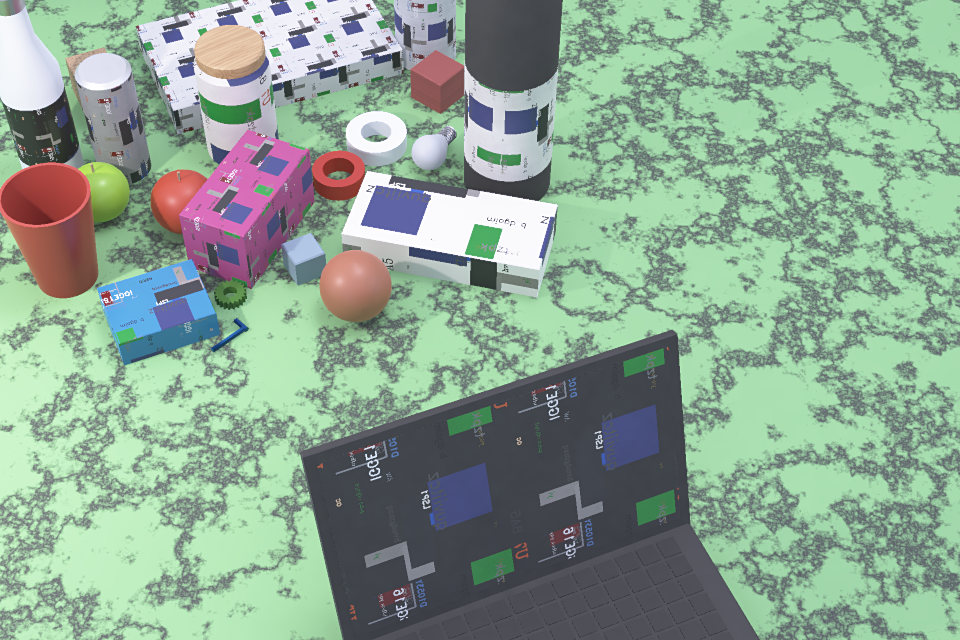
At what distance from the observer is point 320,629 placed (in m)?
1.182

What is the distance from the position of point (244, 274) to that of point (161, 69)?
0.298 meters

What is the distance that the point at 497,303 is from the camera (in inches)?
55.37

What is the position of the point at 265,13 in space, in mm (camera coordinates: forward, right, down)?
(1628, -235, -335)

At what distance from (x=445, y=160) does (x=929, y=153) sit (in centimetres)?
50.4

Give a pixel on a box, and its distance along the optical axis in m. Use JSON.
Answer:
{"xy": [294, 42], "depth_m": 1.597}

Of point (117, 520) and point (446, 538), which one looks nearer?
point (446, 538)

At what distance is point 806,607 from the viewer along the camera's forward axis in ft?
3.940

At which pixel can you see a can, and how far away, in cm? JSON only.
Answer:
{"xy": [113, 114], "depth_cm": 142.4}

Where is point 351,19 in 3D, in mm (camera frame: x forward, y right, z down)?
(1624, -140, -328)

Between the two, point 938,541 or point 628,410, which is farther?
point 938,541

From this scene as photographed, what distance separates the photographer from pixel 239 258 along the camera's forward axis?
1384mm

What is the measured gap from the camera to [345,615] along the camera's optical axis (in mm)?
1143

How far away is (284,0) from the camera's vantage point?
1643 mm

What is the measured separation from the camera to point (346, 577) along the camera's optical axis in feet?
3.695

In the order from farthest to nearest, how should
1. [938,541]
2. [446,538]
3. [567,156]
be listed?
[567,156], [938,541], [446,538]

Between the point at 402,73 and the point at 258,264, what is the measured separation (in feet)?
1.065

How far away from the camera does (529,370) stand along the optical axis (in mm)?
1355

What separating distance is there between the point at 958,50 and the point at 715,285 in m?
0.469
